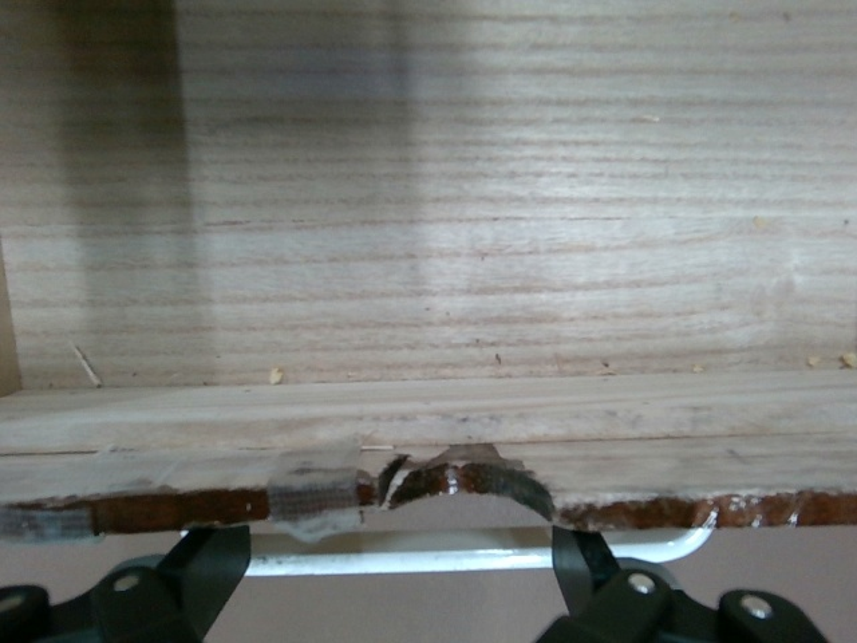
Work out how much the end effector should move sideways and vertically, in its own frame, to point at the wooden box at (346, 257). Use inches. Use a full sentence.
The alignment correction needed for the wooden box at (346, 257) in the gripper's frame is 0.9 in to the left and 3.4 in up.

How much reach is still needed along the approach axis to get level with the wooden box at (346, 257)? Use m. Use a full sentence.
In the gripper's forward direction, the gap from the tips to the wooden box at (346, 257) measures 0.046 m.

